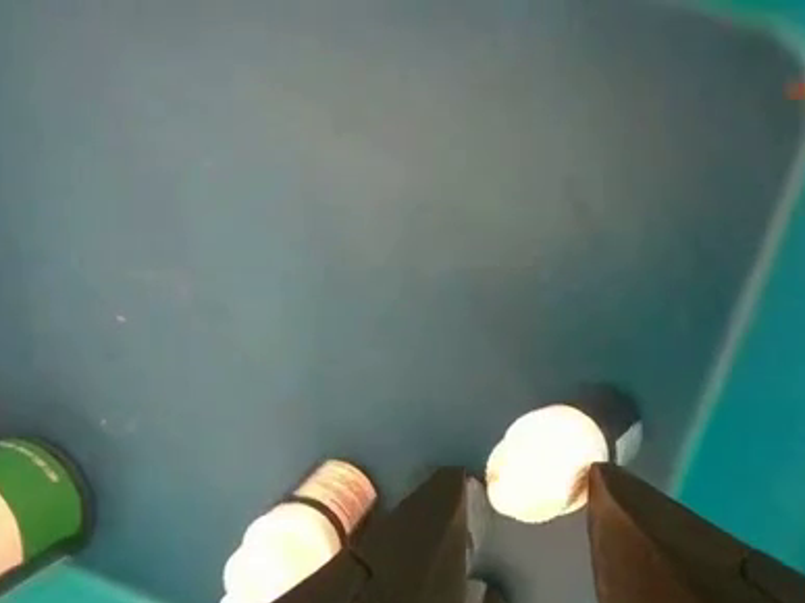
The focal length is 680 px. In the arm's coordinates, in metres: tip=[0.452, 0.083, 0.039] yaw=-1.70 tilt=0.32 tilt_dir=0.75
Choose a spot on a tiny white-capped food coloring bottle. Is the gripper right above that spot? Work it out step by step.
Tiny white-capped food coloring bottle: pixel (543, 462)
Spot straight below the gripper: (532, 497)
Error right in the picture ≈ 0.002 m
Error up in the picture ≈ 0.006 m
Picture right, in the arm's axes = (cos(yaw), sin(yaw)) = (cos(-1.70), sin(-1.70)) = (-0.129, -0.992)
Picture up, in the arm's axes = (-sin(yaw), cos(yaw)) = (0.992, -0.129)
Move = error right × picture right + error up × picture up = 0.002 × (-0.129, -0.992) + 0.006 × (0.992, -0.129) = (0.006, -0.003) m
Goal = tip + move = (0.452, 0.083) + (0.006, -0.003) = (0.458, 0.080) m
Distance to move = √(0.006² + (-0.003)²) = 0.007 m
Lined up (within 0.02 m)? 0.007 < 0.02, so yes
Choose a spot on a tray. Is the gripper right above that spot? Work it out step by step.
Tray: pixel (423, 229)
Spot straight below the gripper: (532, 497)
Error right in the picture ≈ -0.029 m
Error up in the picture ≈ 0.046 m
Picture right, in the arm's axes = (cos(yaw), sin(yaw)) = (cos(-1.70), sin(-1.70)) = (-0.129, -0.992)
Picture up, in the arm's axes = (-sin(yaw), cos(yaw)) = (0.992, -0.129)
Move = error right × picture right + error up × picture up = -0.029 × (-0.129, -0.992) + 0.046 × (0.992, -0.129) = (0.049, 0.023) m
Goal = tip + move = (0.452, 0.083) + (0.049, 0.023) = (0.501, 0.106) m
Distance to move = √(0.049² + 0.023²) = 0.054 m
Lined up (within 0.02 m)? 0.054 ≥ 0.02, so no
